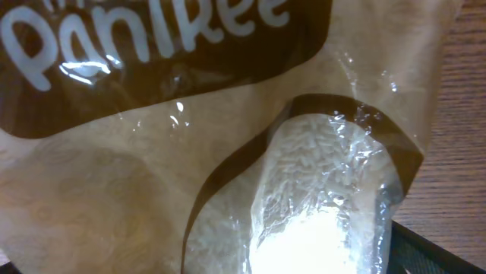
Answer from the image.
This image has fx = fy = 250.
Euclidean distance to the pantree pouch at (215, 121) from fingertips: 5.5 cm
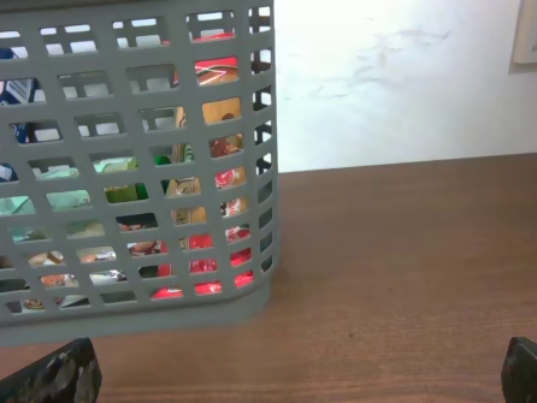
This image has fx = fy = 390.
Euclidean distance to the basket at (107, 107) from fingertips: 19.5 cm
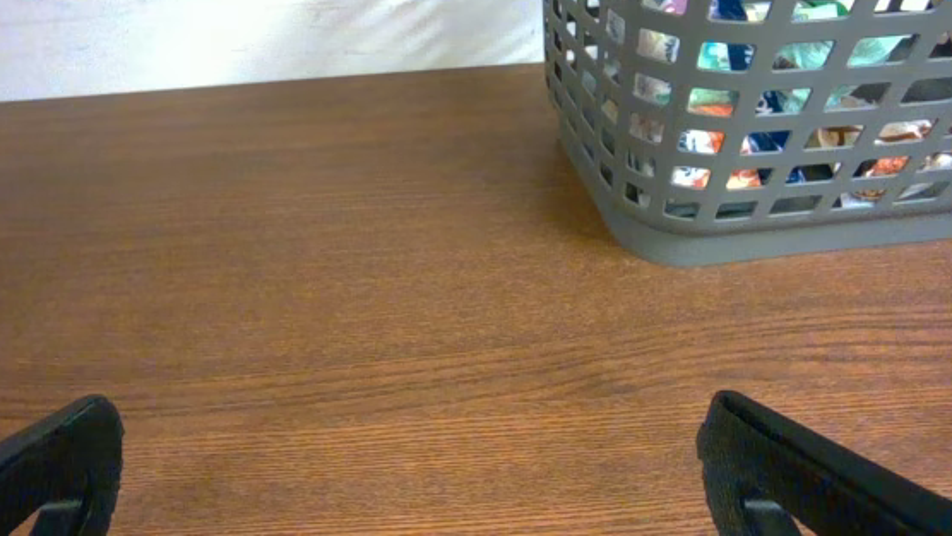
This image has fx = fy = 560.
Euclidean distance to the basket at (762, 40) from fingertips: 23.1 cm
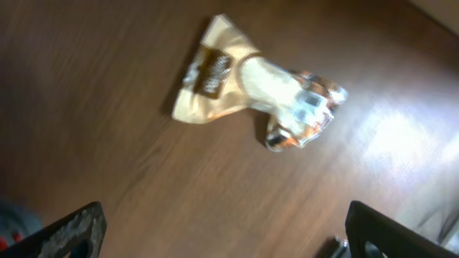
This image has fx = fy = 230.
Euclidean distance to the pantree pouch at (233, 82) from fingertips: 24.6 cm
